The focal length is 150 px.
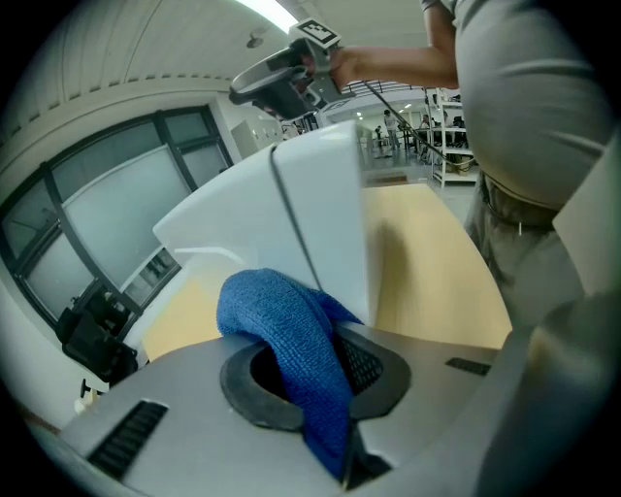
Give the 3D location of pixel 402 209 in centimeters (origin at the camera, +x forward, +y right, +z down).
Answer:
(47.3, 32.7, -14.1)

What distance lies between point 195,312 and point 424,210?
83.3 centimetres

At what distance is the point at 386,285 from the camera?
0.900ft

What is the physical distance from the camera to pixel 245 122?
1818 millimetres

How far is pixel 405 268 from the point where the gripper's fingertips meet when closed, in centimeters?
26.6

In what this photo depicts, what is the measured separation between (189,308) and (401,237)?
0.707m

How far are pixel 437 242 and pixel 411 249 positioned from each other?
0.077 m

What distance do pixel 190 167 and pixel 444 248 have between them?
2.998m

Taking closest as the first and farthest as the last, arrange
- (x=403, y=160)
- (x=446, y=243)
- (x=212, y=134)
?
(x=446, y=243) → (x=212, y=134) → (x=403, y=160)

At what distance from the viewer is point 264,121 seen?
6.887 ft

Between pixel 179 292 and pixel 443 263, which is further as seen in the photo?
pixel 179 292

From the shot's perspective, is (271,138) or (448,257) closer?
(448,257)

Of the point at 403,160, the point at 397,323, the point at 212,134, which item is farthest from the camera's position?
the point at 403,160

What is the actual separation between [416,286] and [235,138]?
309.0 cm

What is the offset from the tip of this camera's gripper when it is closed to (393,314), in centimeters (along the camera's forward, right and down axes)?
(11.6, 13.5, 6.3)

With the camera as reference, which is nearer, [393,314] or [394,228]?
[393,314]

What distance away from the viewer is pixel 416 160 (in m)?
2.756

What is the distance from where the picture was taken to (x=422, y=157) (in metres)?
2.634

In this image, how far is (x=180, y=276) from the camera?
1.626m

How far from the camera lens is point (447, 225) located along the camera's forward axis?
0.333 m

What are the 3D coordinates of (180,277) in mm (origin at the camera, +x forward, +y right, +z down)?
(1613, -1816, 404)

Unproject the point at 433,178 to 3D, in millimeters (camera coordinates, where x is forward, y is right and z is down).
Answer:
(2393, 2560, -1480)

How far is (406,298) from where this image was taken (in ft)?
0.780

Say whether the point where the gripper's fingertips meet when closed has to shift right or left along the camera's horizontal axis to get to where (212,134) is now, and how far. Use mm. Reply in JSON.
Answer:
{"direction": "left", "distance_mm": 1816}

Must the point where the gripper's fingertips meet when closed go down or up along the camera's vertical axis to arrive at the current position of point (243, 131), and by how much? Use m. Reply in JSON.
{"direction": "up", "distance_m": 1.998}

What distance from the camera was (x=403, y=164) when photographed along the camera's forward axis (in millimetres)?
2744

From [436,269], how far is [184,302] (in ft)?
2.560
